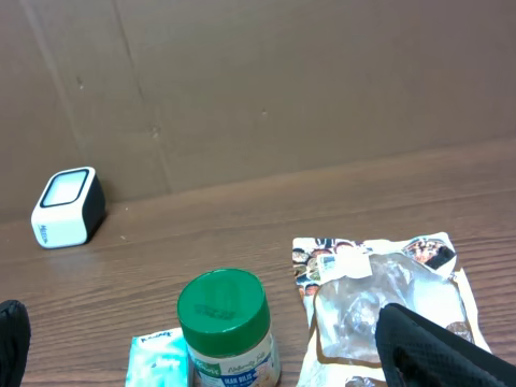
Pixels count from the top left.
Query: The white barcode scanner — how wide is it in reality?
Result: About 4.4 in
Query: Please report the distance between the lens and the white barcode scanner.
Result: About 20.9 in
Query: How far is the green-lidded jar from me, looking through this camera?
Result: About 9.2 in
